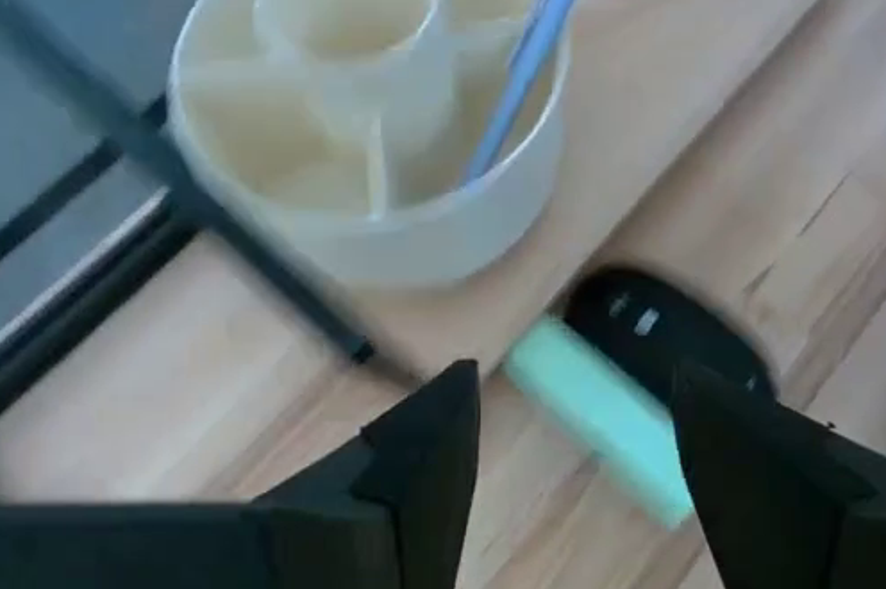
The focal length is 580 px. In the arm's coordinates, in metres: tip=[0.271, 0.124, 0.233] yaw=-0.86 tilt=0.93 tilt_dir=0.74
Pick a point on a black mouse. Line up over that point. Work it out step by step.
Black mouse: at (636, 318)
Where the gripper would land: (563, 564)
Offset right in the picture ≈ 0.042 m
Offset up in the picture ≈ 0.113 m
Picture right, in the arm's axes = (cos(yaw), sin(yaw)) = (cos(-0.86), sin(-0.86)) = (0.652, -0.758)
Picture up, in the arm's axes = (-sin(yaw), cos(yaw)) = (0.758, 0.652)
Move = offset right × picture right + offset up × picture up = 0.042 × (0.652, -0.758) + 0.113 × (0.758, 0.652) = (0.113, 0.042) m
Goal = tip + move = (0.271, 0.124) + (0.113, 0.042) = (0.384, 0.166) m
Distance to move = √(0.113² + 0.042²) = 0.121 m
Lined up before the move (within 0.02 m)? 0.121 ≥ 0.02, so no
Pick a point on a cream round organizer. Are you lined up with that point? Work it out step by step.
Cream round organizer: at (338, 68)
Where the gripper would land: (563, 564)
Offset right in the picture ≈ -0.078 m
Offset up in the picture ≈ 0.135 m
Picture right, in the arm's axes = (cos(yaw), sin(yaw)) = (cos(-0.86), sin(-0.86)) = (0.652, -0.758)
Picture up, in the arm's axes = (-sin(yaw), cos(yaw)) = (0.758, 0.652)
Move = offset right × picture right + offset up × picture up = -0.078 × (0.652, -0.758) + 0.135 × (0.758, 0.652) = (0.051, 0.147) m
Goal = tip + move = (0.271, 0.124) + (0.051, 0.147) = (0.322, 0.271) m
Distance to move = √(0.051² + 0.147²) = 0.156 m
Lined up (within 0.02 m)? 0.156 ≥ 0.02, so no
